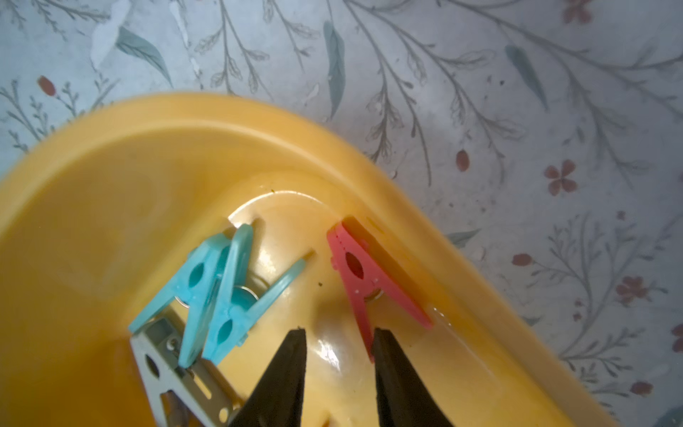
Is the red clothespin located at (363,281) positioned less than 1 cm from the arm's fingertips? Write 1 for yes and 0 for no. 0
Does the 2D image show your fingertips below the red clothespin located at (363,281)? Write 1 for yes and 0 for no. 1
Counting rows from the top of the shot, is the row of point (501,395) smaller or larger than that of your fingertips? larger
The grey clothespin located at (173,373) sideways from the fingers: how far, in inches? left: 2.8
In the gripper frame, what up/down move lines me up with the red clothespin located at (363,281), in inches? up: 0.8
